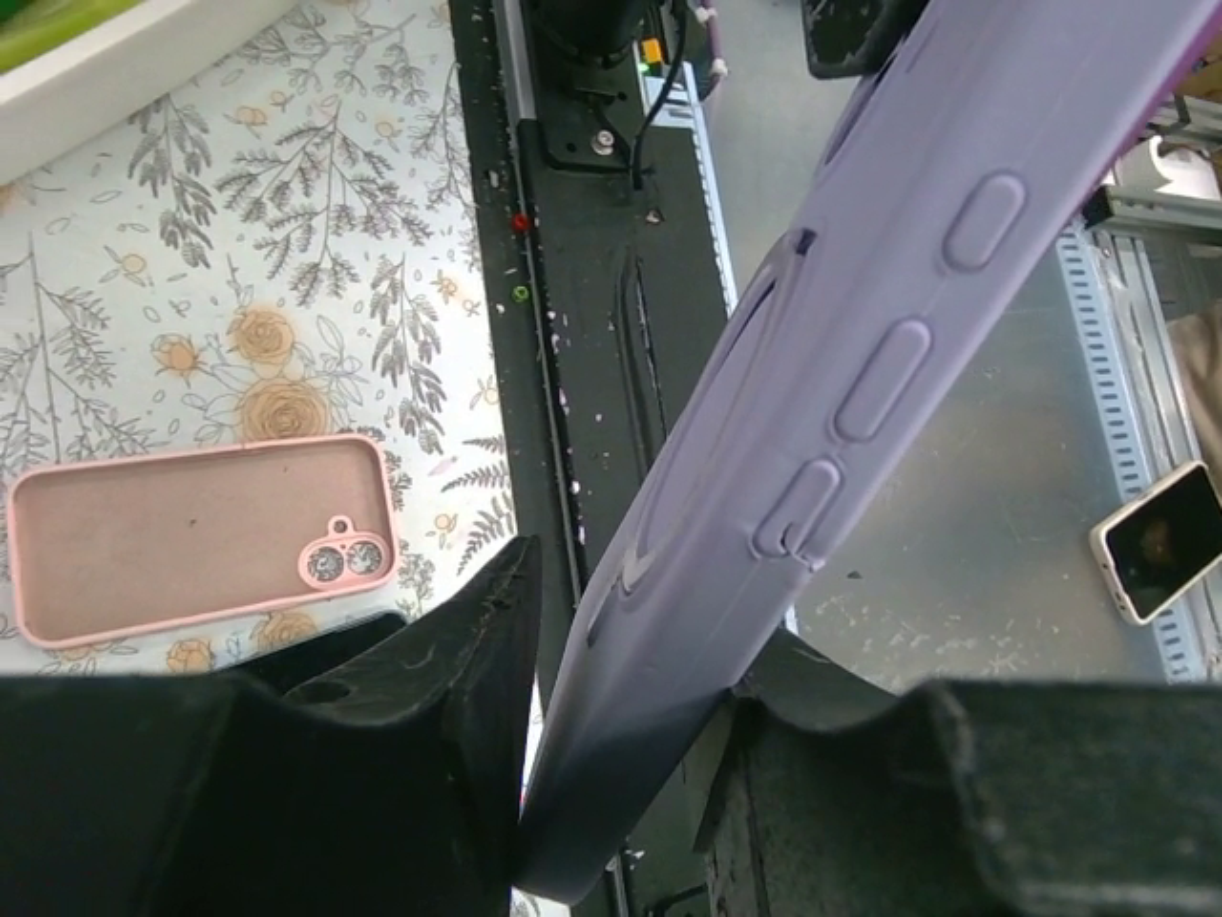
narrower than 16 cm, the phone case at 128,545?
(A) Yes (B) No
A
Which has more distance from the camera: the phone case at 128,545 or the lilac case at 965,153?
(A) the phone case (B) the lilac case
A
